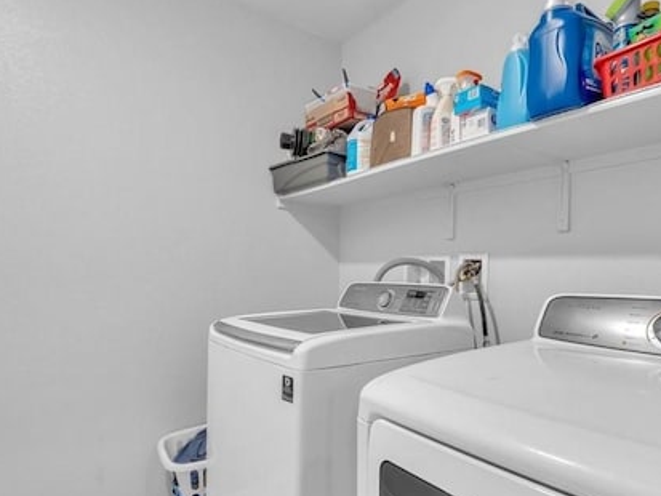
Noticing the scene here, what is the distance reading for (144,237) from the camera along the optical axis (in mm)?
2006

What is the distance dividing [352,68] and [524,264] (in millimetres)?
1636

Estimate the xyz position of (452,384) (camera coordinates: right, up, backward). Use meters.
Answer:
(0.22, -0.24, -0.71)

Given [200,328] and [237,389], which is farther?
[200,328]

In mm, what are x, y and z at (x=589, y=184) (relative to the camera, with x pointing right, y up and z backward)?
(865, 209, -1305)

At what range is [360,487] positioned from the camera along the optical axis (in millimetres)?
793

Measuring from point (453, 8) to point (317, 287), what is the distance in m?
1.56

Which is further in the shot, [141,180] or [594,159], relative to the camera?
[141,180]

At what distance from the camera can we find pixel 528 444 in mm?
513

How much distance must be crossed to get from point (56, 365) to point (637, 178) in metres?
2.25

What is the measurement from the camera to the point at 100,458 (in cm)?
189

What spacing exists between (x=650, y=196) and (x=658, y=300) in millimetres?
410

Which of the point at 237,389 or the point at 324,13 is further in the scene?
the point at 324,13

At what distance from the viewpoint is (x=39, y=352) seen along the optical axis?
1.80 metres

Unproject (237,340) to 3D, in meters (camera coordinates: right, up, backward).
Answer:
(-0.28, -0.29, -1.32)

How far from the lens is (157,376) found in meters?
2.00

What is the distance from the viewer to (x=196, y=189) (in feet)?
6.98

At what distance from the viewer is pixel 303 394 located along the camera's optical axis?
1015 millimetres

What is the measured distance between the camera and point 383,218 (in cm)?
219

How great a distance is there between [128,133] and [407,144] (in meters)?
1.27

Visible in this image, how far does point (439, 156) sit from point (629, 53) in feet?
1.96

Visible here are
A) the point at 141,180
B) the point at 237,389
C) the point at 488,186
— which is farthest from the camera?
the point at 141,180

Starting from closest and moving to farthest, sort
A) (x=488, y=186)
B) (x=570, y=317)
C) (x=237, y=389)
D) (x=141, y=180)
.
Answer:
1. (x=570, y=317)
2. (x=237, y=389)
3. (x=488, y=186)
4. (x=141, y=180)
